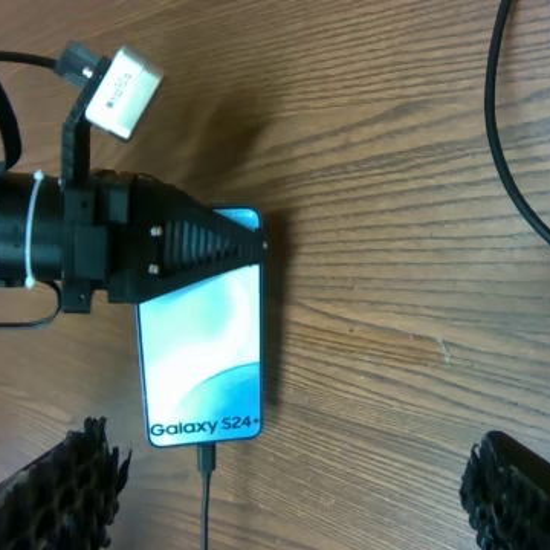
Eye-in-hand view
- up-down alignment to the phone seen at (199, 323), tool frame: down: 81 millimeters
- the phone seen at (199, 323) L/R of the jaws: left
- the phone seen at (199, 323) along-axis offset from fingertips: 188 millimeters
